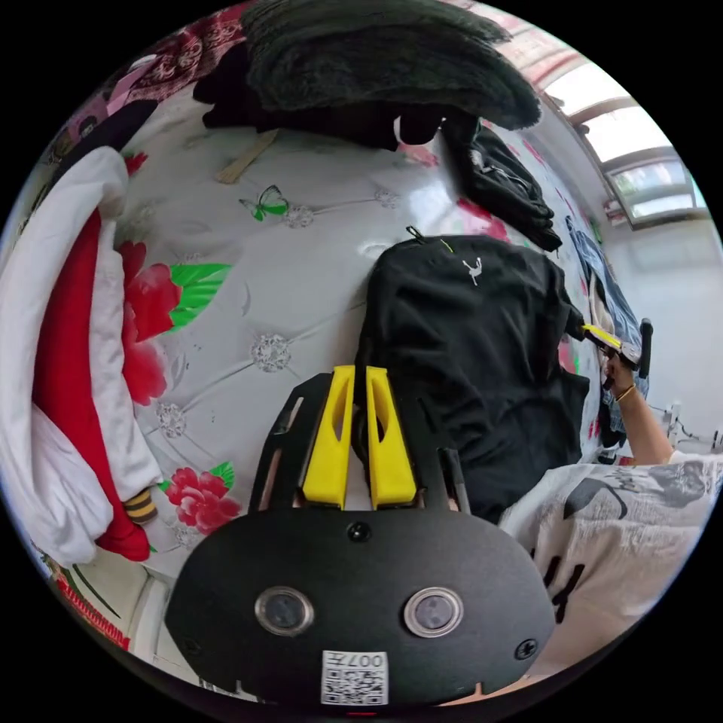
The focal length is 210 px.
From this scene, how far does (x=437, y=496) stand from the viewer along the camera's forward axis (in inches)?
2.31

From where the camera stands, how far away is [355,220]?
193mm

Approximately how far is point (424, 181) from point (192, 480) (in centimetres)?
45.2

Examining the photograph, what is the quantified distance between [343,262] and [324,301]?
4.5 cm

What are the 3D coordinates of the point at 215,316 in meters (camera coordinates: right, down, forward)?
(-0.125, -0.043, 0.151)

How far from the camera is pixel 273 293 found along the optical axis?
0.550 ft

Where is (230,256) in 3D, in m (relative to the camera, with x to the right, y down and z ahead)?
(-0.119, -0.100, 0.153)

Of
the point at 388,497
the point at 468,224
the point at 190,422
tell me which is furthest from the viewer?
the point at 468,224

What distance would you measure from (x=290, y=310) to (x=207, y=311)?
0.074 m

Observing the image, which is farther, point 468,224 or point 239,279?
point 468,224

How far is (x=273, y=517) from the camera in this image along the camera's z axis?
47 mm

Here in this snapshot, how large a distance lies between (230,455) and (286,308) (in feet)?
0.452

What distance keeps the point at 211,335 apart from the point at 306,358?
86 mm

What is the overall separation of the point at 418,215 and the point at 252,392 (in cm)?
27.2

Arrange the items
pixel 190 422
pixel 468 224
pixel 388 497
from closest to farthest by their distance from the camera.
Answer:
pixel 388 497
pixel 190 422
pixel 468 224

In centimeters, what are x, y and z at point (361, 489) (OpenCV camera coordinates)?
(-0.1, 12.2, 19.3)

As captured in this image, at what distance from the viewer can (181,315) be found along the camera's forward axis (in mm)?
139

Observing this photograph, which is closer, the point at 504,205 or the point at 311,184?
the point at 311,184

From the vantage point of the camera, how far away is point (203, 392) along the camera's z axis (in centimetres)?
14.8

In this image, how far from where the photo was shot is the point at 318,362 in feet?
0.596

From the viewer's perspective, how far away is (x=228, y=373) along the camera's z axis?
156 millimetres

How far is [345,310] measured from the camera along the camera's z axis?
190 millimetres

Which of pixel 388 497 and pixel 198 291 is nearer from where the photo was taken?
pixel 388 497
